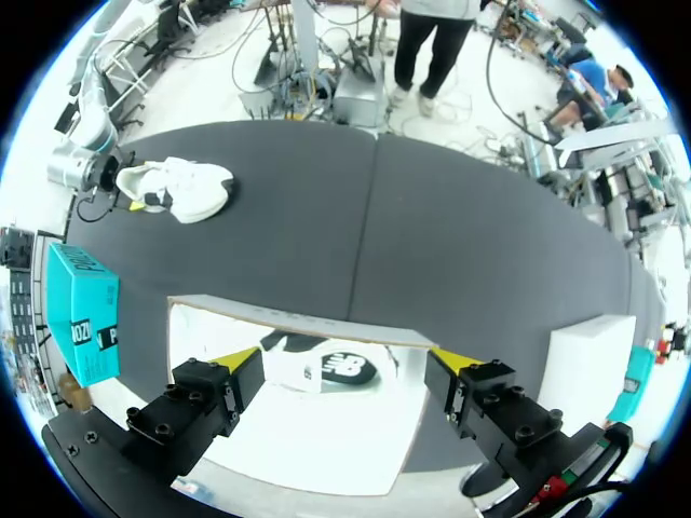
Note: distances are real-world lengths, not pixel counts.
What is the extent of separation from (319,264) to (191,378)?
301mm

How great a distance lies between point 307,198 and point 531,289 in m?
0.482

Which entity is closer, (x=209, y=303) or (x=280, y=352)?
(x=280, y=352)

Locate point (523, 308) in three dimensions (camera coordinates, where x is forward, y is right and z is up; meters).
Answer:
(0.357, 0.356, -0.087)

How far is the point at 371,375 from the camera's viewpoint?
0.297 meters

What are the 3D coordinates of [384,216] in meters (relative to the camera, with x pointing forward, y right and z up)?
(0.368, 0.061, 0.081)

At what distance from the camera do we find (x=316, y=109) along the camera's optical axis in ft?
3.302

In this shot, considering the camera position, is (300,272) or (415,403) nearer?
(415,403)

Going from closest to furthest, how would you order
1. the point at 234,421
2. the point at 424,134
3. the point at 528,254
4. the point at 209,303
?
the point at 234,421
the point at 209,303
the point at 528,254
the point at 424,134

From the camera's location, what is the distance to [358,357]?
0.302m

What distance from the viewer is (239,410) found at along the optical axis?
0.256ft

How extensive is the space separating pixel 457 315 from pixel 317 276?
0.806 feet

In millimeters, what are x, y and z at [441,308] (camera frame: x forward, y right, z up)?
(356, 157, -72)

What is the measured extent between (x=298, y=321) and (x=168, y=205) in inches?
12.72

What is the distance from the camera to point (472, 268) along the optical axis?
363 millimetres

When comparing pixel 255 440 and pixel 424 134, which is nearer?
pixel 255 440

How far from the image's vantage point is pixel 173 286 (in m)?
0.353

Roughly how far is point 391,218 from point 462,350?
0.265 metres

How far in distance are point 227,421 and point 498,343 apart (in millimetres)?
450

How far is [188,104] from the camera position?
1.227 metres

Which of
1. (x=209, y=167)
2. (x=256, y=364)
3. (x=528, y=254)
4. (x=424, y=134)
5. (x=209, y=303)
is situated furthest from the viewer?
(x=424, y=134)

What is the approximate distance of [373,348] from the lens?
251 mm

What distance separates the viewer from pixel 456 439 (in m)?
0.331
